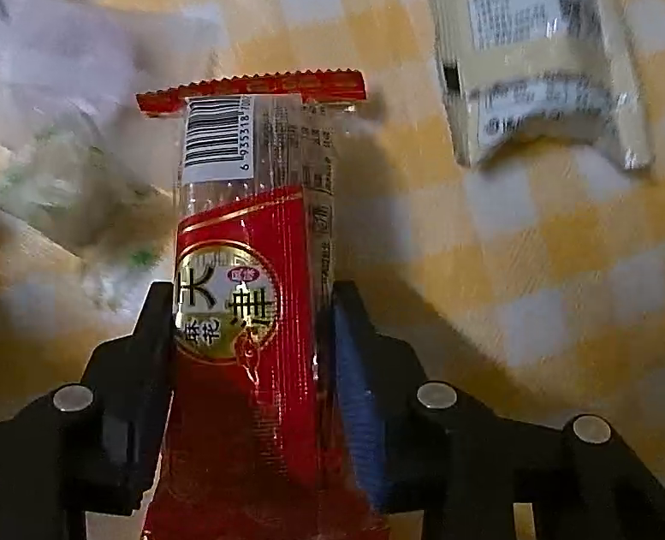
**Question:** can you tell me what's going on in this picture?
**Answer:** a black gripper is around a packaged snack on a checked tablecloth, with other wrapped items lying nearby.

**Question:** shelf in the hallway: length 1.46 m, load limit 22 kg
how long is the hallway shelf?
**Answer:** 1.46 m

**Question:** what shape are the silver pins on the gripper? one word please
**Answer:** round

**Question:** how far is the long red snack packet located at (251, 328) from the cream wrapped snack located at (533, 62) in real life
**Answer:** 105 mm

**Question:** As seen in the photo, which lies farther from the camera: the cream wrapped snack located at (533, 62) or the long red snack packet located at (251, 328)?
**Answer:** the cream wrapped snack

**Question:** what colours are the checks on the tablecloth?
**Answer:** the checks are yellow and white.

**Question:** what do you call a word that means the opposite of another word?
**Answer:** an antonym

